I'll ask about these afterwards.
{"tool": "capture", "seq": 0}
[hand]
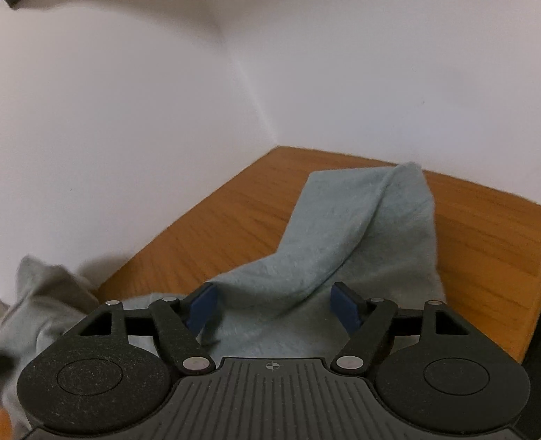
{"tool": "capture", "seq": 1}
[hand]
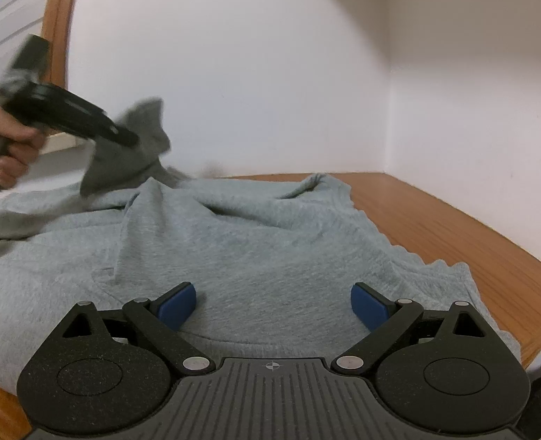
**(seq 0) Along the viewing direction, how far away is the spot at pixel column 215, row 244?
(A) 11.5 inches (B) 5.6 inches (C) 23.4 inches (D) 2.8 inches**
A

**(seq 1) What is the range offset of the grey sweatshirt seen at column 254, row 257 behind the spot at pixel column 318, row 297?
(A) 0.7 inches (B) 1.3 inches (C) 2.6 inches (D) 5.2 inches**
B

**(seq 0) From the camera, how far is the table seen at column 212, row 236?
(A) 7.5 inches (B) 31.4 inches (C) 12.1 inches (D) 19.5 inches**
C

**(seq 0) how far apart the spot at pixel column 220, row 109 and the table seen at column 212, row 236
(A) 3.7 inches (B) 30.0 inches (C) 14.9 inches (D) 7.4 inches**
D

